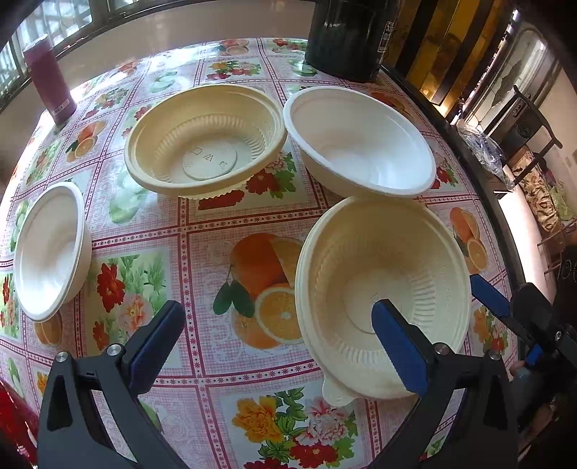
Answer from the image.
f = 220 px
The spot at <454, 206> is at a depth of 21.8 centimetres.
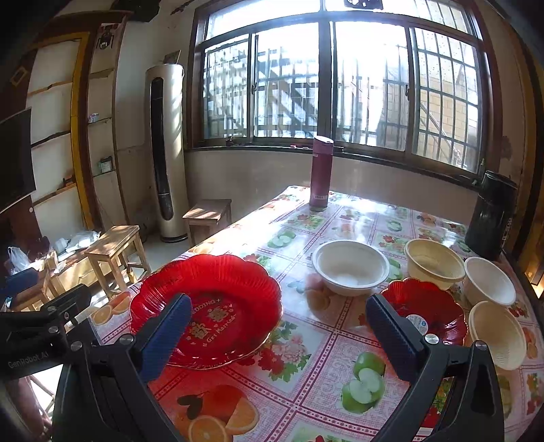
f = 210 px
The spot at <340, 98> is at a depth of 124.7 centimetres.
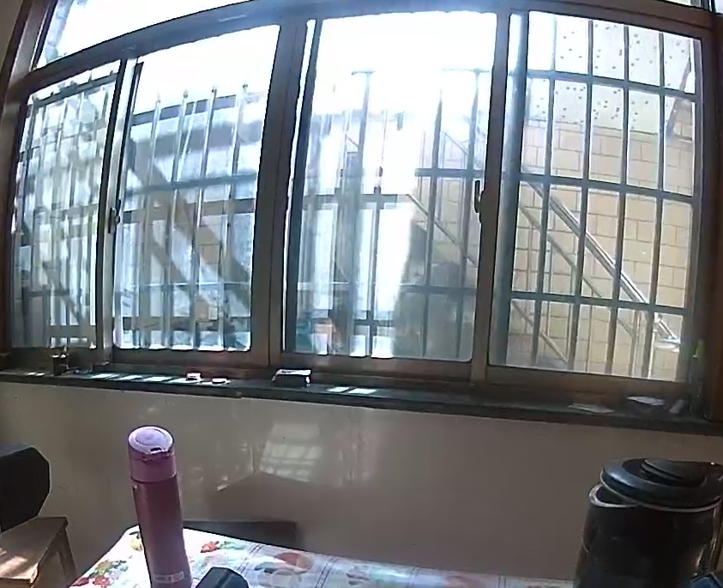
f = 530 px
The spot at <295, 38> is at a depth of 153.8 centimetres.
